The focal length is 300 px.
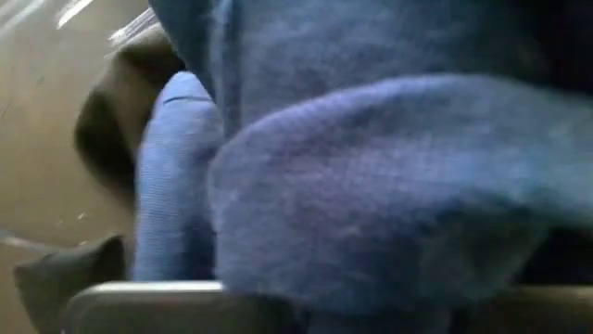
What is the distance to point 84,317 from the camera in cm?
3.7

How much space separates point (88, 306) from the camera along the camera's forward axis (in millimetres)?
36

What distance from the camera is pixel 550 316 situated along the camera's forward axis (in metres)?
0.04

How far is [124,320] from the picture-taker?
38 mm

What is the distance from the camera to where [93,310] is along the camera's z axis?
3.6cm
